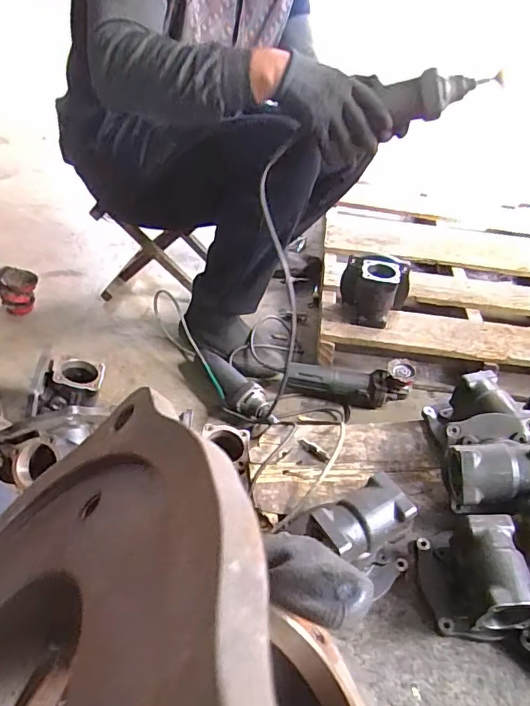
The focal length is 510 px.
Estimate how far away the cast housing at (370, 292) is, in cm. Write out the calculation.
Endpoints: (374, 254), (374, 328)
Real size ≈ 16.4 cm
Apparent size = 328 − 254 = 74 px
Distance from the camera = focal length × real size / apparent size = 510 × 16.4 / 74 = 113.0 cm
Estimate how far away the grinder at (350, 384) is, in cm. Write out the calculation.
Endpoints: (285, 386), (412, 384)
Real size ≈ 27.6 cm
Apparent size = √((412 − 285)² + (386 − 384)²) = 127 px
Distance from the camera = focal length × real size / apparent size = 510 × 27.6 / 127 = 110.8 cm
